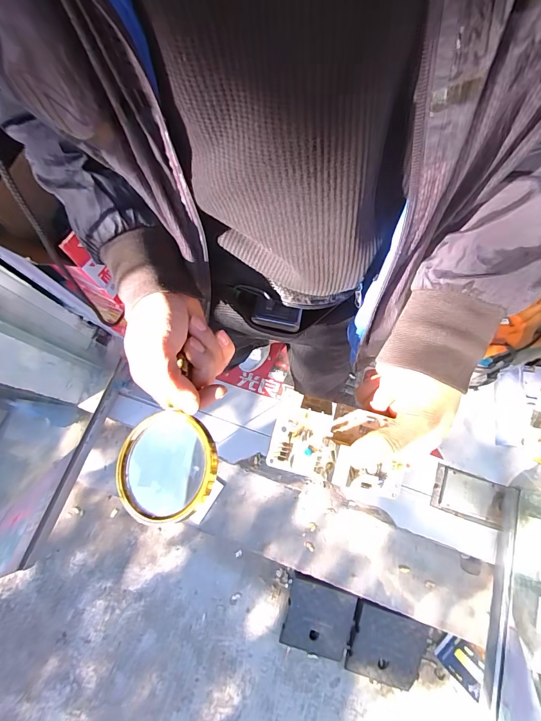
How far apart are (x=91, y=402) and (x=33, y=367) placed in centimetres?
23.8

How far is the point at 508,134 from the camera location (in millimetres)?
206

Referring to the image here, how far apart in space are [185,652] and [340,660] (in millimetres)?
583

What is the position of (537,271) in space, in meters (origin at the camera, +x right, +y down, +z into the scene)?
(0.194, -0.065, 0.260)

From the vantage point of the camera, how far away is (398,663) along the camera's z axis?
128.1 centimetres

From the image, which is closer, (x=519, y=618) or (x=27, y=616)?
(x=519, y=618)

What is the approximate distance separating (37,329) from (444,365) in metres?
1.181

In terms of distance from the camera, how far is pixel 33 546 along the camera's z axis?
115.8 centimetres

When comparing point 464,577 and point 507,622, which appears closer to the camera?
point 507,622

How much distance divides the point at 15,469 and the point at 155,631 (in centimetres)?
98.0

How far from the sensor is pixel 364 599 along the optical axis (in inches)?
50.92

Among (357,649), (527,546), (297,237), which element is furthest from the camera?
(357,649)

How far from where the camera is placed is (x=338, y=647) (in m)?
1.325

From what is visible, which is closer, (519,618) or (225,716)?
(519,618)

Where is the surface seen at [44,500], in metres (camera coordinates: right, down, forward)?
(-0.734, 0.451, 1.160)

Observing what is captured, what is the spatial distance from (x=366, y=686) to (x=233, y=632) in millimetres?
518

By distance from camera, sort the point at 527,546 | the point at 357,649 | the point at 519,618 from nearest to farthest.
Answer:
the point at 519,618 → the point at 527,546 → the point at 357,649

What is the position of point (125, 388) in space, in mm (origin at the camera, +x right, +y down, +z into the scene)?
(-565, 109, 1396)

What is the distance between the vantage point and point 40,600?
1409 millimetres

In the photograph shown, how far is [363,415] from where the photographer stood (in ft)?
1.071

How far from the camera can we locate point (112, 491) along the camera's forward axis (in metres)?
1.484

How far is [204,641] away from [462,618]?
943mm

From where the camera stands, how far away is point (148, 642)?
1377mm
